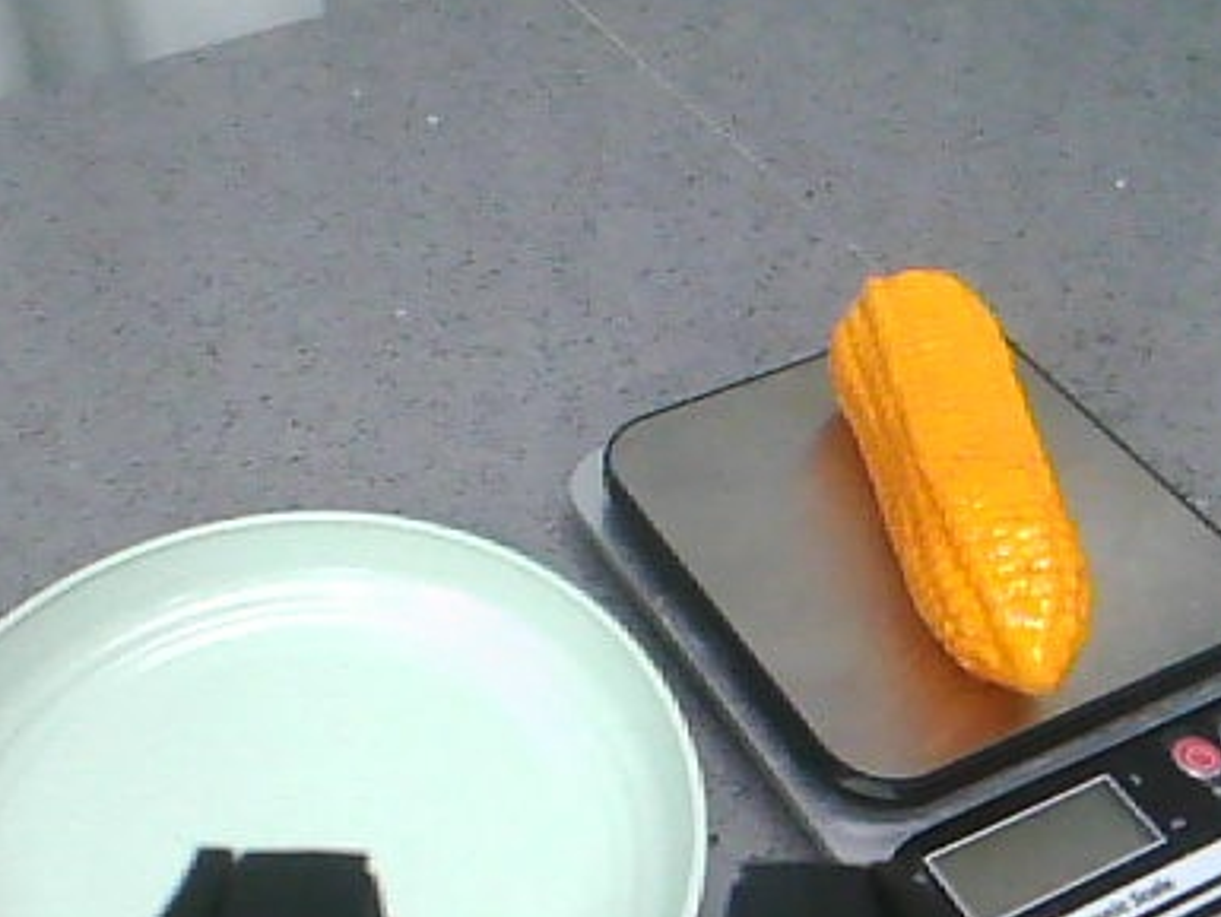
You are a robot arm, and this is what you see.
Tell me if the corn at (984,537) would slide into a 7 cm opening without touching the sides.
yes
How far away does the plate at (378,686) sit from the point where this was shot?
42.1 cm
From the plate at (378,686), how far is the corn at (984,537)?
16.3 cm
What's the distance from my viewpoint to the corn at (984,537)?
36.6 cm
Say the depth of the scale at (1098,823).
37.2 cm
